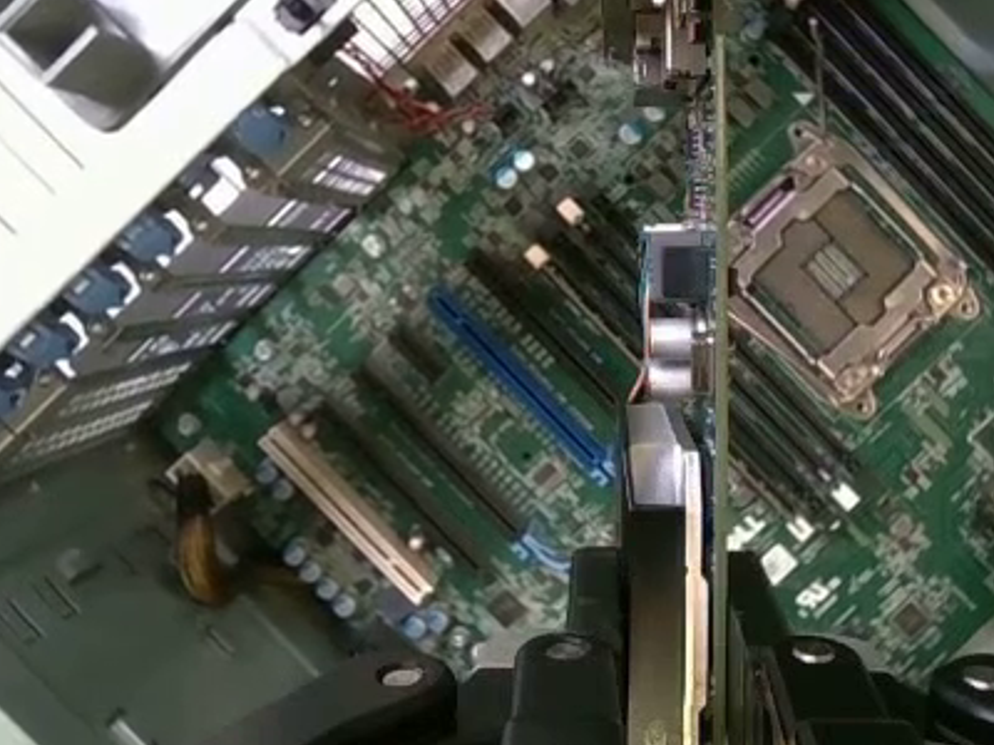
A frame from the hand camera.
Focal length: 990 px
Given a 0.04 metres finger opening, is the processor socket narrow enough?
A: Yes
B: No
B
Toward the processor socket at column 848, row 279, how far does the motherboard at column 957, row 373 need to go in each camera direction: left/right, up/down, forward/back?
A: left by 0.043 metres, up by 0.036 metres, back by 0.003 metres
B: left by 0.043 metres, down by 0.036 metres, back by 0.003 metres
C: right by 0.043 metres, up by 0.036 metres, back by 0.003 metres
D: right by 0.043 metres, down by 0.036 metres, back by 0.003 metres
A
